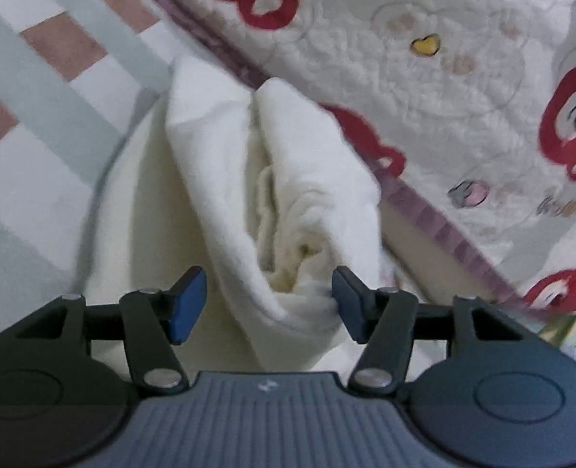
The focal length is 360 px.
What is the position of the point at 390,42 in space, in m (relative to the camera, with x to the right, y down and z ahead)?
(0.145, -0.257, 0.426)

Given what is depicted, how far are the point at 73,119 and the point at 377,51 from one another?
39.3 cm

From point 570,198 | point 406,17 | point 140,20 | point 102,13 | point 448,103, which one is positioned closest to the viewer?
point 102,13

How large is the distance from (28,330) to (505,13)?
23.04 inches

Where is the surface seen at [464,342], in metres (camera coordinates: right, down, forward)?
(0.040, 0.026, 0.073)

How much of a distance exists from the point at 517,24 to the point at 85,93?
1.829 feet

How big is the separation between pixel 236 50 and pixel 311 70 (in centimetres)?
10.9

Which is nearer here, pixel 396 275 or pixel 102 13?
pixel 102 13

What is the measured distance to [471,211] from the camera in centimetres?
61.0

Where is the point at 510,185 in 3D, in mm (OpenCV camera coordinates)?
(413, -77, 567)

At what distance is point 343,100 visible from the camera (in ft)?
1.610

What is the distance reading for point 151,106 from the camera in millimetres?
308

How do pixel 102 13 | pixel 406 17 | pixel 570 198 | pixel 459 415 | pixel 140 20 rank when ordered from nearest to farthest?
1. pixel 459 415
2. pixel 102 13
3. pixel 140 20
4. pixel 406 17
5. pixel 570 198

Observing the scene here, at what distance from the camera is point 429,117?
0.495 metres

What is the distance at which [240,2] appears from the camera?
40.4 centimetres

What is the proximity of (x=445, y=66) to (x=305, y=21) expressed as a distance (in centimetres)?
21.0

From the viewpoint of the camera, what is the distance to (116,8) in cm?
30.8

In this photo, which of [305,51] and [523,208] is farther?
[523,208]

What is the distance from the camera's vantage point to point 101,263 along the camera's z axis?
188 mm

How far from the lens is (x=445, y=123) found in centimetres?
49.8

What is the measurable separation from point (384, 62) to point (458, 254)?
41.0 centimetres

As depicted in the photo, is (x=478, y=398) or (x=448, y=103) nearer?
(x=478, y=398)

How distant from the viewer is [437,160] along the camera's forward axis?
1.791 ft
